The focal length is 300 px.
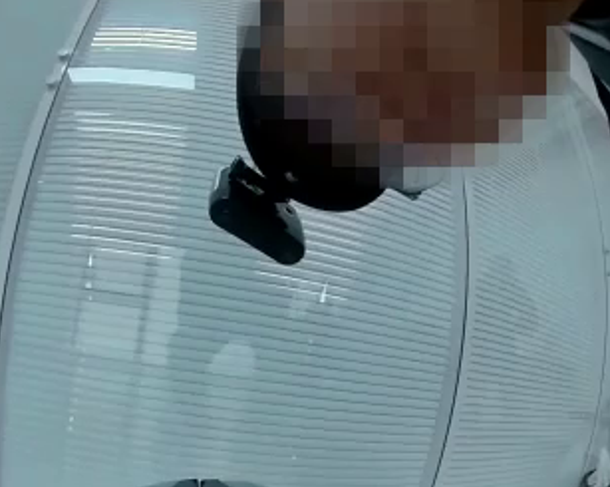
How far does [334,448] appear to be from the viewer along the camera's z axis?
1.803ft

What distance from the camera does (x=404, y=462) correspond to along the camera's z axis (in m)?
0.61

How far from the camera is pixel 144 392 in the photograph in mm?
422

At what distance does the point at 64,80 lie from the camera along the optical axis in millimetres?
525

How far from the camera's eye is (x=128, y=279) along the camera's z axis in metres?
0.47

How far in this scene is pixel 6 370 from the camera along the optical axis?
1.039 ft

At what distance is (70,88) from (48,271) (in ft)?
1.38

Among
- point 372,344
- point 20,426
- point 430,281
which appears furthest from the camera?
point 430,281

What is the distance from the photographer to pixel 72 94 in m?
0.52

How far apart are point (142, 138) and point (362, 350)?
0.63 m

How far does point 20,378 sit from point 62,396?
89mm

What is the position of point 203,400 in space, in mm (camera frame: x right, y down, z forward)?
(-171, 279, 465)

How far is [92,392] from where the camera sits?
1.245ft

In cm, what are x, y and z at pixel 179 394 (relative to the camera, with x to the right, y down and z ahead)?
(-21.1, 26.3, 44.9)

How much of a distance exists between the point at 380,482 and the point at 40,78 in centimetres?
120.7

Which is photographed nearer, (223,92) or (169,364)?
(169,364)

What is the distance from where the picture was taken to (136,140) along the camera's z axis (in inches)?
21.71

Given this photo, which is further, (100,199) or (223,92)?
(223,92)

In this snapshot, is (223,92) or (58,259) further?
(223,92)

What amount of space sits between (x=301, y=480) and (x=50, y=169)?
0.81m

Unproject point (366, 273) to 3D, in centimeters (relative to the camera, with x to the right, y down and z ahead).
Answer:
(13.5, 6.2, 68.9)

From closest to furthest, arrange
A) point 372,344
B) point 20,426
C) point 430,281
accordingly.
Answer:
point 20,426 → point 372,344 → point 430,281

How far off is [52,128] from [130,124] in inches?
6.42
